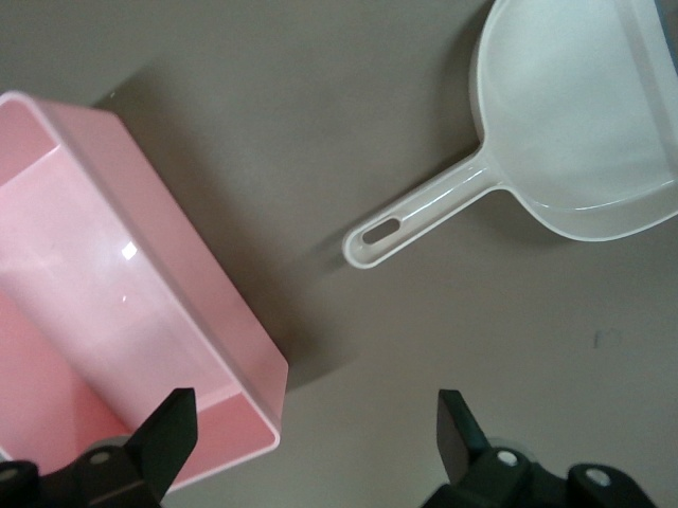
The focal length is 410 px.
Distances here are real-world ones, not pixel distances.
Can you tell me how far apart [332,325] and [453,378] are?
140 millimetres

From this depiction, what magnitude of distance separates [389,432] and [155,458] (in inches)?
14.73

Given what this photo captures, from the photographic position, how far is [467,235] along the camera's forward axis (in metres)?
0.381

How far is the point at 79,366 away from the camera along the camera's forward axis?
1.468 feet

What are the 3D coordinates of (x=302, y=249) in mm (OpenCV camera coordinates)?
(-38, -9, 392)

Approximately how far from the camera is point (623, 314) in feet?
1.300

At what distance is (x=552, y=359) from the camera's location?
415 millimetres

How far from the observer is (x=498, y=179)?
1.112 ft

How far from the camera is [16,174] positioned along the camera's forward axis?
379 mm

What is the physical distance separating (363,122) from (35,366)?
0.412 meters

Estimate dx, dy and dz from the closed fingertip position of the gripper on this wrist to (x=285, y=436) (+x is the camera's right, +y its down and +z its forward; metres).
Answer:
(-0.054, 0.139, 0.297)

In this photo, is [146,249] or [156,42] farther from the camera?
[156,42]

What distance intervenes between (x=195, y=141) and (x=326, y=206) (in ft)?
0.430

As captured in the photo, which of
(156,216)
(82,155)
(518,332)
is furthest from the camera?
(518,332)

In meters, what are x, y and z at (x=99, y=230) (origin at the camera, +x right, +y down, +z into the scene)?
(-0.235, -0.027, 0.394)

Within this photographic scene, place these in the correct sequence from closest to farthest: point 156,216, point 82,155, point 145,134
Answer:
point 82,155
point 156,216
point 145,134

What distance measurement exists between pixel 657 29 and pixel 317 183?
0.967ft

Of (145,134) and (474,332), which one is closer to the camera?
(145,134)

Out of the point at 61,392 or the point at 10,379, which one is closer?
the point at 10,379

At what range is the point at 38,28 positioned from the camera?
1.125ft

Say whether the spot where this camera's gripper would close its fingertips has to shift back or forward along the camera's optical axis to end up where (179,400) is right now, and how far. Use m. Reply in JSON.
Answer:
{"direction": "back", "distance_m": 0.027}

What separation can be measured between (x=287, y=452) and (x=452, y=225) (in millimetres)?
314

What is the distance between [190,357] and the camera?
0.434 metres

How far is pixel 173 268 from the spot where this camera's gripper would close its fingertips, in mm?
207

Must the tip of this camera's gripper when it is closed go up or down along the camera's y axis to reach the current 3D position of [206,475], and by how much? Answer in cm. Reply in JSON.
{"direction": "down", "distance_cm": 12.3}

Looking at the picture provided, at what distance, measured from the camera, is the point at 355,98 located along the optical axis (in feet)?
1.145

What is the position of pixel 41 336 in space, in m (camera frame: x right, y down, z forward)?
(-0.323, 0.083, 0.437)
